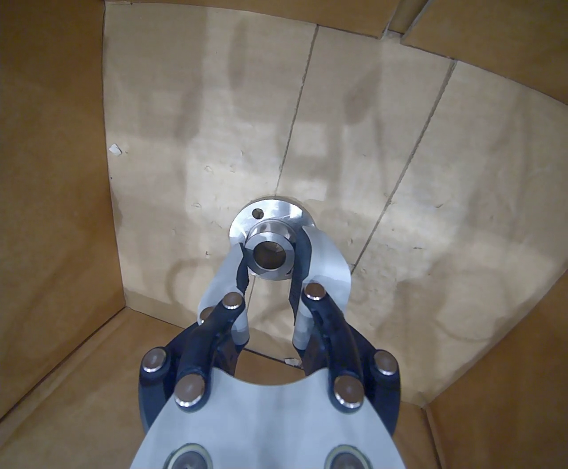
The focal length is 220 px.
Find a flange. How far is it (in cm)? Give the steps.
Pixel: (269, 224)
Edge pixels: (251, 271), (285, 198)
Size in the image = sqrt((285 - 251)^2 + (271 - 198)^2) = 81 px
True size ≈ 4.6 cm
Depth = focal length * true size / size in the image = 220 * 4.6 / 81 = 12.5 cm
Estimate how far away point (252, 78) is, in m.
0.10
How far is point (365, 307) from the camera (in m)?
0.15
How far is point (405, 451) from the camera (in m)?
0.15
